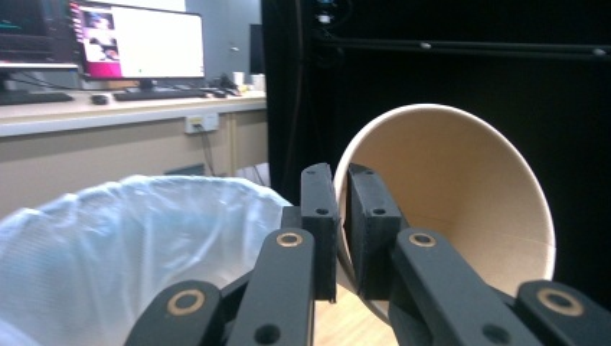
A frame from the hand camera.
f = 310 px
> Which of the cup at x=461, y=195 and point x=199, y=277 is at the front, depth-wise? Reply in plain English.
The cup at x=461, y=195 is the nearer one.
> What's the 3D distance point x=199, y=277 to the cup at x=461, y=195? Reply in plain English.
I get 29.3 cm.
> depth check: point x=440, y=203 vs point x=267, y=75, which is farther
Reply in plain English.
Point x=267, y=75, I'd say.
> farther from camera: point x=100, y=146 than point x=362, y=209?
Yes
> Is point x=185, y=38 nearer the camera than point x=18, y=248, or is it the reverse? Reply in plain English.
point x=18, y=248
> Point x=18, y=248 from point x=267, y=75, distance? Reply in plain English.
They're about 134.6 cm apart.
